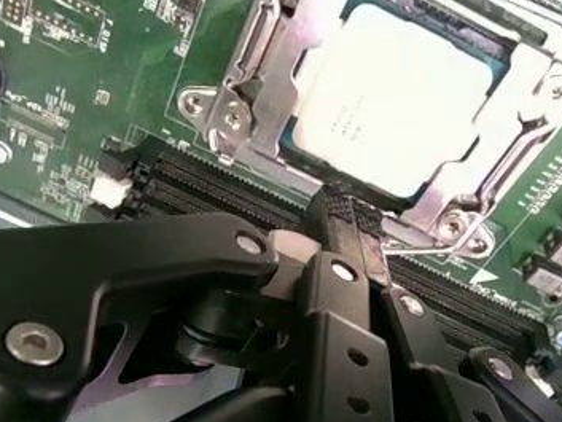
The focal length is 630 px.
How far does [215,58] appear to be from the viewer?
176mm

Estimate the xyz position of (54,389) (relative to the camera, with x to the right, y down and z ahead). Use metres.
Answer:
(-0.025, 0.019, 0.067)

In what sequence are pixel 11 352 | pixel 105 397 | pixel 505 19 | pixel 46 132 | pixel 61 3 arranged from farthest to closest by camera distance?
pixel 46 132 > pixel 61 3 > pixel 505 19 > pixel 105 397 > pixel 11 352

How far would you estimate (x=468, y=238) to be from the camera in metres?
0.189

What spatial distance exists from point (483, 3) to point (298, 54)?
0.150 feet

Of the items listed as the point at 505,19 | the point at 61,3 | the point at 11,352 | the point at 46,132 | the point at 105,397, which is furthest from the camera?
the point at 46,132

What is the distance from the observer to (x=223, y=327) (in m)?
0.106

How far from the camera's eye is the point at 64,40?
18.1 centimetres

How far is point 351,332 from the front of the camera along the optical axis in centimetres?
9.6

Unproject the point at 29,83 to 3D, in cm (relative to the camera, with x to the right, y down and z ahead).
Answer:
(-7.4, -3.7, 19.1)

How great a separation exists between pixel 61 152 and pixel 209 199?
0.162 feet

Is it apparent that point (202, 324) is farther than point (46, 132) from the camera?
No

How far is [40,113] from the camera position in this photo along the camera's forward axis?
7.70 inches

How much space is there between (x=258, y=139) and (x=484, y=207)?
6.7cm

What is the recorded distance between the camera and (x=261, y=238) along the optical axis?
4.61 inches

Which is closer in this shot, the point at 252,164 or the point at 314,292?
the point at 314,292

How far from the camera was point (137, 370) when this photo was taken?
103 millimetres

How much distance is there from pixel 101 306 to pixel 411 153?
0.356ft

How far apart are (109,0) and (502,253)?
0.134 meters

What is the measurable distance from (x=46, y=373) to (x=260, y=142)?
0.119 m

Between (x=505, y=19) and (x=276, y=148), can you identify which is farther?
(x=276, y=148)

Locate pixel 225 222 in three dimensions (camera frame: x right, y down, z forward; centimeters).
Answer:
(-1.0, 0.2, 11.6)

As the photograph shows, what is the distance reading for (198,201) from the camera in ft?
0.646
